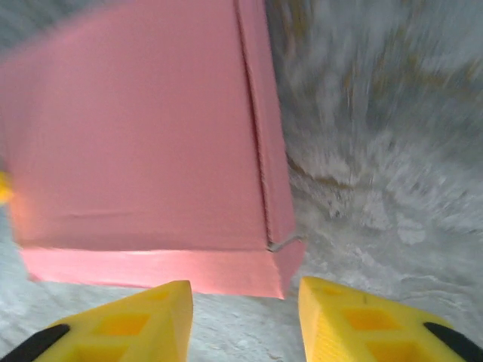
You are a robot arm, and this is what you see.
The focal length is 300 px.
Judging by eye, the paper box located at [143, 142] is 15cm from the camera.
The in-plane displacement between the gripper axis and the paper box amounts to 5cm left and 3cm up.
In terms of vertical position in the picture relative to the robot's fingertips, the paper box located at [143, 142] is further up.
